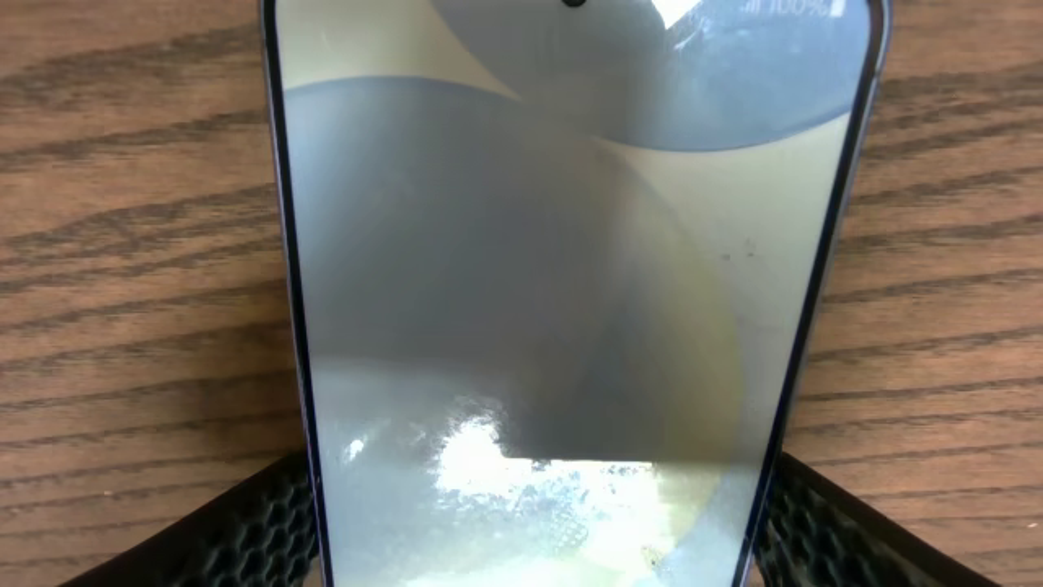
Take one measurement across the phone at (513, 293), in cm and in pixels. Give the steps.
Real size: about 7.3 cm
Edge pixels: (290, 293), (817, 293)
Size in the image = 817 - 290 = 527 px
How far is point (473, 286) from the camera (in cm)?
7.2
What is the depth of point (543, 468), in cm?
8.3
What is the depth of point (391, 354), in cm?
7.6
